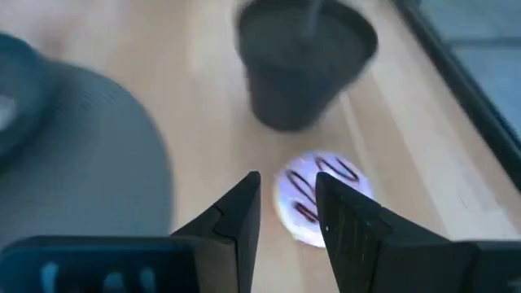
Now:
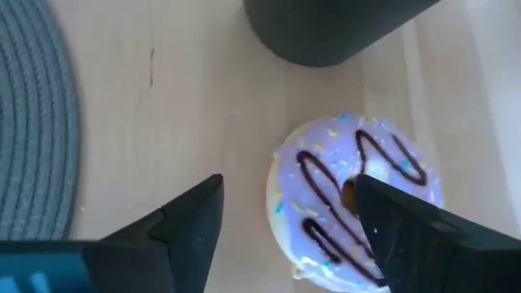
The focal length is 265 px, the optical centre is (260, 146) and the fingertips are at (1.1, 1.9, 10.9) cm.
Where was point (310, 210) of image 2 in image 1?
[296, 197]
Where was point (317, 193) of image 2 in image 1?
[300, 190]
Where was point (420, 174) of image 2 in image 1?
[354, 177]
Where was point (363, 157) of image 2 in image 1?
[321, 170]
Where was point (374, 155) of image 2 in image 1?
[326, 168]
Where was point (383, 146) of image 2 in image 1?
[330, 163]
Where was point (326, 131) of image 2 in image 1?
[301, 160]
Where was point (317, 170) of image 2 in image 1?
[299, 179]
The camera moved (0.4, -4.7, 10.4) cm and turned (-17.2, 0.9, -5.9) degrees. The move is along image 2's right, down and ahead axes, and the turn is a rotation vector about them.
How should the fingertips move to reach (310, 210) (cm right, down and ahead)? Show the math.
Same point in image 1: (296, 197)
Lens distortion: small
With the camera's turn undone = (296, 197) rotated by (17.2, -0.9, 5.9) degrees = (290, 120)
Parallax in y = 120 − 210 = -90 px
Pixels from centre = 120 − 146 = -26 px
Depth = (focal length × move down − pixels from centre × move ahead) / parallax = (265 × (-4.7) − (-26) × 10.4) / (-90) = (-1245.5 − (-270.4)) / (-90) = -975.1 / (-90) = 10.8 cm
Right of the camera = (x − centre x) × depth / focal length = (310 − 260) × 10.8 / 265 = 2.0 cm
Down from the camera = (y − centre y) × depth / focal length = (210 − 146) × 10.8 / 265 = 2.6 cm
From the fingertips = (right, down, depth) − fingertips = (2.0, 2.6, 10.8) − (1.1, 1.9, 10.9) = (0.9, 0.7, -0.1) cm
Would closing now pinch that exact spot? yes
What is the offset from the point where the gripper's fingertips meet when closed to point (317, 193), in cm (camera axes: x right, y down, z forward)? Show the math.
Same point in image 1: (300, 190)
Lens distortion: small
With the camera's turn undone = (300, 190) rotated by (17.2, -0.9, 5.9) degrees = (295, 114)
Parallax in y = 114 − 193 = -79 px
Pixels from centre = 114 − 146 = -32 px
Depth = (focal length × move down − pixels from centre × move ahead) / parallax = (265 × (-4.7) − (-32) × 10.4) / (-79) = (-1245.5 − (-332.8)) / (-79) = -912.7 / (-79) = 11.6 cm
Right of the camera = (x − centre x) × depth / focal length = (317 − 260) × 11.6 / 265 = 2.5 cm
Down from the camera = (y − centre y) × depth / focal length = (193 − 146) × 11.6 / 265 = 2.1 cm
From the fingertips = (right, down, depth) − fingertips = (2.5, 2.1, 11.6) − (1.1, 1.9, 10.9) = (1.4, 0.2, 0.7) cm
Would closing now pinch that exact spot? maybe
